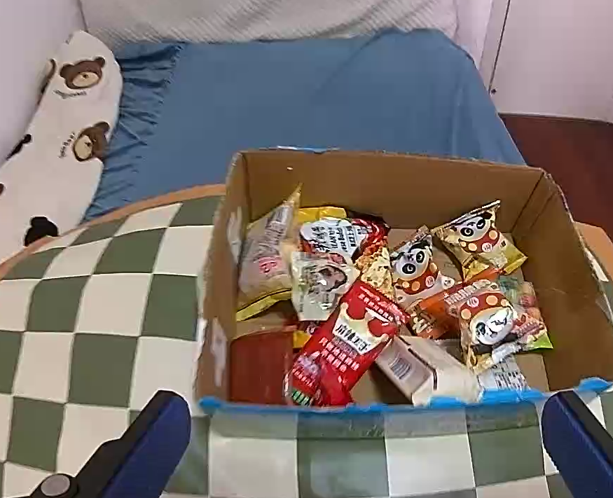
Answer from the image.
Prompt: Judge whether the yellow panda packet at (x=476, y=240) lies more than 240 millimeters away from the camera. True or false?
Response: true

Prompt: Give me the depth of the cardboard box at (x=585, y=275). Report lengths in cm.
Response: 35 centimeters

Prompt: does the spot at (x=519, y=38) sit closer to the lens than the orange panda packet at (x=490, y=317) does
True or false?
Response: false

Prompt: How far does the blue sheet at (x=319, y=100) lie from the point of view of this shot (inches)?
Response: 49 inches

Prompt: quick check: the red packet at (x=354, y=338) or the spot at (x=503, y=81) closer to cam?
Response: the red packet at (x=354, y=338)

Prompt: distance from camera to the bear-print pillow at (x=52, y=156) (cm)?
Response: 108 centimeters

